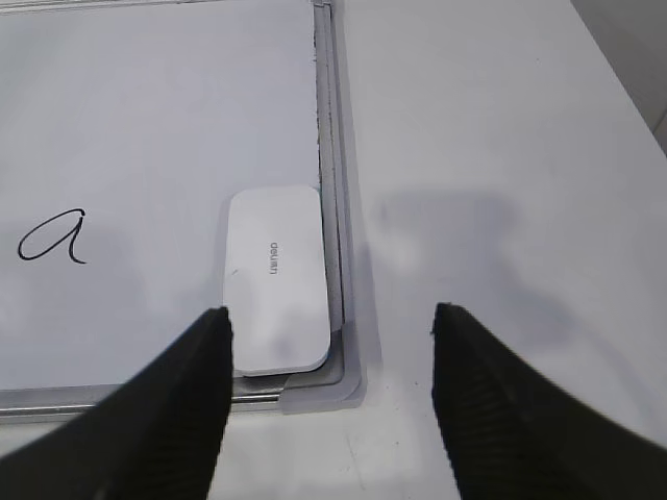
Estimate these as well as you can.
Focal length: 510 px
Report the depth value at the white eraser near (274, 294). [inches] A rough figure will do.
12 in
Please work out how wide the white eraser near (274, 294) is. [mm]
60 mm
